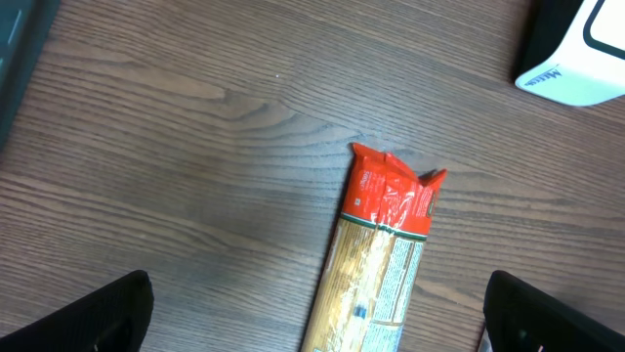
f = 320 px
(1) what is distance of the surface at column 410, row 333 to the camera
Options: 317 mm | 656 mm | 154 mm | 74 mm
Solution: 317 mm
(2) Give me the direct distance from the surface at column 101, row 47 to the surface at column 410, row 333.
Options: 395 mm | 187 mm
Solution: 395 mm
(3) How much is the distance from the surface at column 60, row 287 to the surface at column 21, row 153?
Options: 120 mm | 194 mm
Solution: 120 mm
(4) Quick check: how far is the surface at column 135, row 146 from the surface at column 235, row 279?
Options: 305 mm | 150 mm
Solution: 150 mm
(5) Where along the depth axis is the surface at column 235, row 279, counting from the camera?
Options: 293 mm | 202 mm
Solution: 293 mm
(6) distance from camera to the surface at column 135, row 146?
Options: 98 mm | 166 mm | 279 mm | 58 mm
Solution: 279 mm
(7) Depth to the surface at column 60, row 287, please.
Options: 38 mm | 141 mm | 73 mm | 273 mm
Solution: 273 mm
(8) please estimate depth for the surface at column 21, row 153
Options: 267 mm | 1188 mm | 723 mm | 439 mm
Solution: 267 mm
